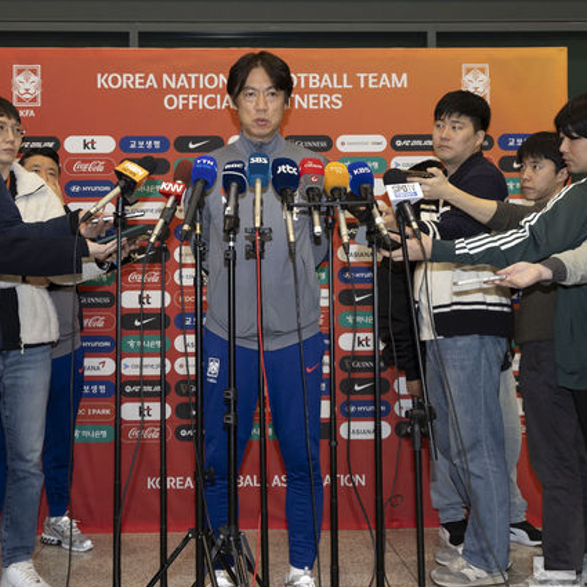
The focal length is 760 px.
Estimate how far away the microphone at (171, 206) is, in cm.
208.6
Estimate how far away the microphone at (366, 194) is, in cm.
206.3
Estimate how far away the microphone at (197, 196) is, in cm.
209.8
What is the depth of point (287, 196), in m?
2.131
